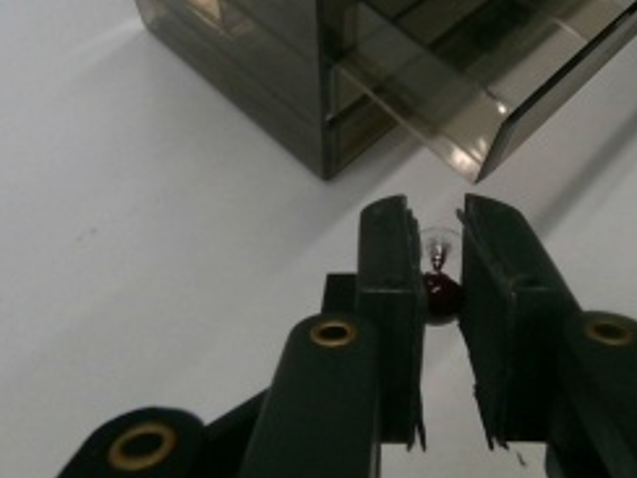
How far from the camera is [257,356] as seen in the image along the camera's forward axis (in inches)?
8.33

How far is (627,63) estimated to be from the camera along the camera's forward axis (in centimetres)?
28.0

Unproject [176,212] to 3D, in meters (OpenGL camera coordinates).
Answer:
(-0.058, 0.011, -0.241)

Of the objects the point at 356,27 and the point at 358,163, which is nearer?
the point at 356,27

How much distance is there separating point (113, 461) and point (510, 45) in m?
0.29

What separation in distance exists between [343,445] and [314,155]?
0.616 ft

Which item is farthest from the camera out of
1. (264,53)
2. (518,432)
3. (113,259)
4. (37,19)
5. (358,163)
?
(37,19)

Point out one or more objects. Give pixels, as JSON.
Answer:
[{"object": "tiny bulb", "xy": [439, 278]}]

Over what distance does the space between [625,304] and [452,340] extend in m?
0.07

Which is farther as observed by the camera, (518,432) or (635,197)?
(635,197)

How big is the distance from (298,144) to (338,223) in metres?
0.04

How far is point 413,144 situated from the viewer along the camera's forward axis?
0.26 meters

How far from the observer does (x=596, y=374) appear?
0.06 m

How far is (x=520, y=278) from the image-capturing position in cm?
7.5

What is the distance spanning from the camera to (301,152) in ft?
0.80

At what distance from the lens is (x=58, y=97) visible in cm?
27.0

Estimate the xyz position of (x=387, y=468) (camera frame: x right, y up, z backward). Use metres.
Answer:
(0.024, -0.077, -0.192)

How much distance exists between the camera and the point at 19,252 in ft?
0.77
